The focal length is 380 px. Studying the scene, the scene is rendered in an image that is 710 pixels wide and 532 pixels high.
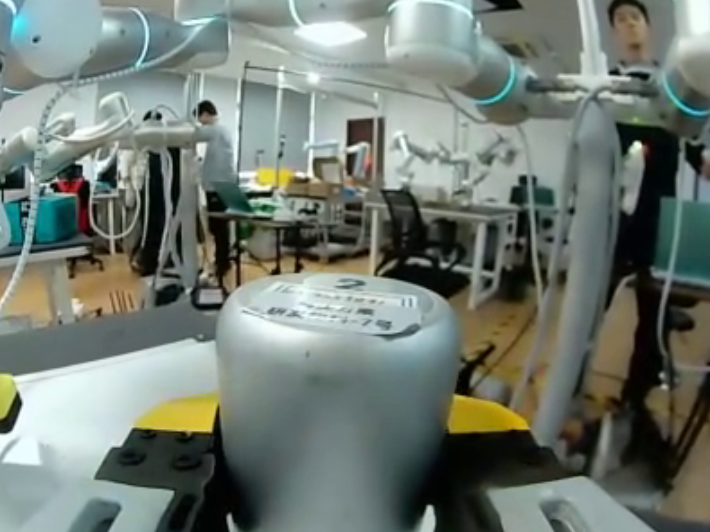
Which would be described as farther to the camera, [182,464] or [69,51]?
[69,51]

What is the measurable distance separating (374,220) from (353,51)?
2.17m

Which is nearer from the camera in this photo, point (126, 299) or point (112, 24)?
point (112, 24)

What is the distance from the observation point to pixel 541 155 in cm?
384.2

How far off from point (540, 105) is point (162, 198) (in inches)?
79.23

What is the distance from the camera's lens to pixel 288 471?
0.07m

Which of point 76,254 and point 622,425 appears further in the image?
point 76,254

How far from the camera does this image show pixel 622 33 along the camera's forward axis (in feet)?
3.16

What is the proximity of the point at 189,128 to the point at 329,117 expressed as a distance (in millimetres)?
3465

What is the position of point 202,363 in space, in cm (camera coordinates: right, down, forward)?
(-17.8, 11.8, 41.3)

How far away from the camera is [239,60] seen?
13.575 ft

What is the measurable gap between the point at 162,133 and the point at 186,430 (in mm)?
1815

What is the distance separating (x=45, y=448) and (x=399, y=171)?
3.48 m

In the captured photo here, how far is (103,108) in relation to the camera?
40.64 inches

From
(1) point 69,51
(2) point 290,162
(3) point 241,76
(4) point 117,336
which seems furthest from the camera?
(2) point 290,162

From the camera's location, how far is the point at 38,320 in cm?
182.2

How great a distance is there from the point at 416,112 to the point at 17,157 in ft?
14.45

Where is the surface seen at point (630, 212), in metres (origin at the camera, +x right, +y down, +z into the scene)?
(0.636, -0.107, 0.705)

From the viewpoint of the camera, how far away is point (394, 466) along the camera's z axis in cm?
6.8

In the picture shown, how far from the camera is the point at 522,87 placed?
2.087ft

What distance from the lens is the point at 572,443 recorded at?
94.1 centimetres

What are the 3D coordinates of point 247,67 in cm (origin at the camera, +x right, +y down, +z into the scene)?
(-128.2, -236.3, 397.8)

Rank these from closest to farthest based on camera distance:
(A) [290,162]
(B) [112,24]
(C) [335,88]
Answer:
(B) [112,24]
(C) [335,88]
(A) [290,162]
